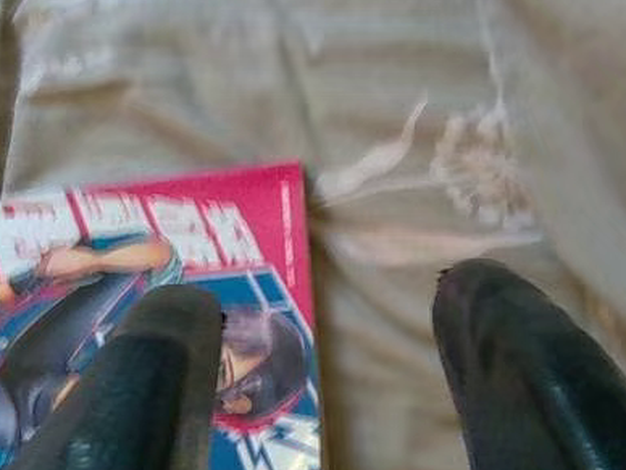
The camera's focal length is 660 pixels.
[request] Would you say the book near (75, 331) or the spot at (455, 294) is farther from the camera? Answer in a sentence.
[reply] For the book near (75, 331) versus the spot at (455, 294), the deeper object is the book near (75, 331).
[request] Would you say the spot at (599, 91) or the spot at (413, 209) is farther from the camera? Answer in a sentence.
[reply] For the spot at (599, 91) versus the spot at (413, 209), the deeper object is the spot at (413, 209).
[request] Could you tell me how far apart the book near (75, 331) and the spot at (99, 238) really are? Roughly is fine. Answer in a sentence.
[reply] The estimated distance from the spot at (99, 238) to the book near (75, 331) is 4 cm.
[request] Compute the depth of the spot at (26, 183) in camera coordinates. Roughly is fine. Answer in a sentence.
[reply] The spot at (26, 183) appears at a camera distance of 32 cm.
